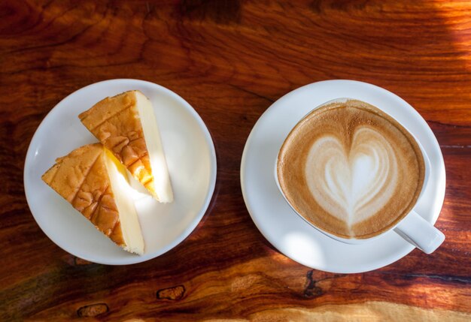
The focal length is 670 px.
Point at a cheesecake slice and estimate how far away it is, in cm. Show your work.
Location: (132, 139)
Edges: (105, 98), (172, 200)
Apparent size = sqrt((172 - 105)^2 + (200 - 98)^2) = 122 px
Actual size: about 9.5 cm
Depth = focal length * actual size / apparent size = 670 * 9.5 / 122 = 52.2 cm
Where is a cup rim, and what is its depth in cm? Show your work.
Location: (355, 239)
Edges: (275, 164), (423, 191)
Apparent size = sqrt((423 - 275)^2 + (191 - 164)^2) = 150 px
Actual size: about 10.3 cm
Depth = focal length * actual size / apparent size = 670 * 10.3 / 150 = 46.0 cm
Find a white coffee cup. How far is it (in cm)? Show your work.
Location: (403, 227)
Edges: (277, 156), (442, 242)
Apparent size = sqrt((442 - 277)^2 + (242 - 156)^2) = 186 px
Actual size: about 12.7 cm
Depth = focal length * actual size / apparent size = 670 * 12.7 / 186 = 45.7 cm
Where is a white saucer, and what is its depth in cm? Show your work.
Location: (296, 227)
Edges: (241, 183), (444, 176)
Apparent size = sqrt((444 - 241)^2 + (183 - 176)^2) = 203 px
Actual size: about 15.1 cm
Depth = focal length * actual size / apparent size = 670 * 15.1 / 203 = 49.8 cm
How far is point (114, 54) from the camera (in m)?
0.55
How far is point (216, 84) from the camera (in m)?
0.54
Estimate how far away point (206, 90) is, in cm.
54.1
